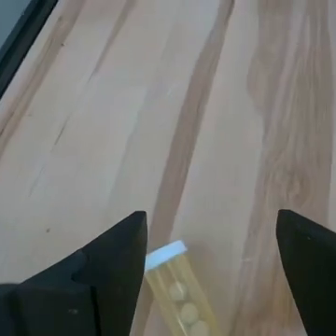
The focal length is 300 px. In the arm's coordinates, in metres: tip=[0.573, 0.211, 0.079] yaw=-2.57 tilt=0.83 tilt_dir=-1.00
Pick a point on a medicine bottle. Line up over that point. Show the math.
Medicine bottle: pixel (179, 286)
Spot straight below the gripper: (197, 257)
Gap right in the image ≈ -0.010 m
Gap up in the image ≈ -0.016 m
Image right, in the arm's axes = (cos(yaw), sin(yaw)) = (cos(-2.57), sin(-2.57)) = (-0.841, -0.541)
Image up, in the arm's axes = (-sin(yaw), cos(yaw)) = (0.541, -0.841)
Move = gap right × image right + gap up × image up = -0.010 × (-0.841, -0.541) + (-0.016) × (0.541, -0.841) = (0.000, 0.019) m
Goal = tip + move = (0.573, 0.211) + (0.000, 0.019) = (0.573, 0.230) m
Length of the move = √(0.000² + 0.019²) = 0.019 m
Lined up before moving (within 0.02 m)? 0.019 < 0.02, so yes
